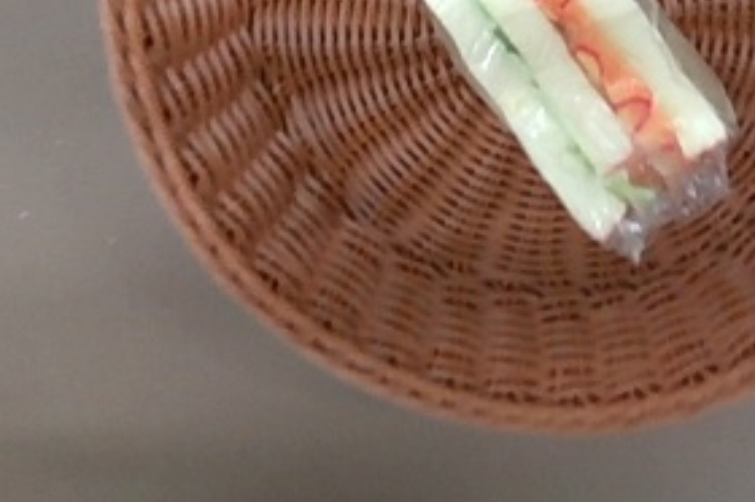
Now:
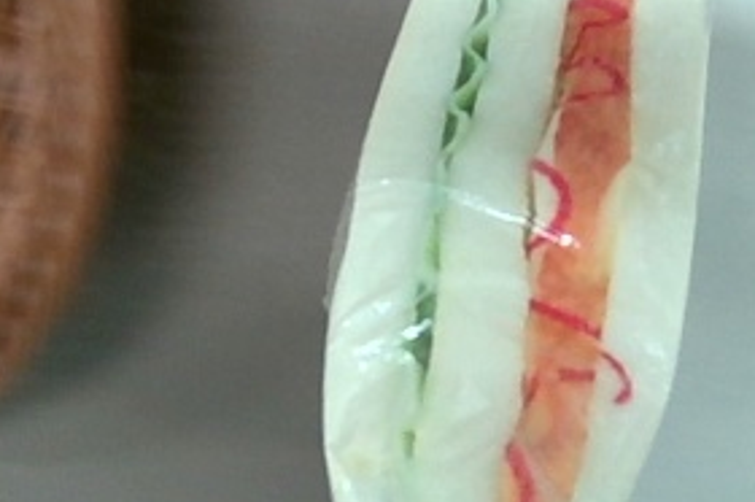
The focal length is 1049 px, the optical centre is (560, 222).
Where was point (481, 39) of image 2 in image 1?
out of view
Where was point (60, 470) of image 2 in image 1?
out of view
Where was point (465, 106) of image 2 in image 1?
out of view
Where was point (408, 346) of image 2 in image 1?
out of view
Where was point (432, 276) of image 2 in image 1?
out of view
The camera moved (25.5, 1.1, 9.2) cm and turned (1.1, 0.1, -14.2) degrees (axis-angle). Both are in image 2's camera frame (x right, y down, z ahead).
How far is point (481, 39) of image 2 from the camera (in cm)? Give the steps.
In image 1: out of view, so can't triangulate
Depth: about 14.1 cm
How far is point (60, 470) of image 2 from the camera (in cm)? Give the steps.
In image 1: out of view, so can't triangulate
Depth: about 34.2 cm
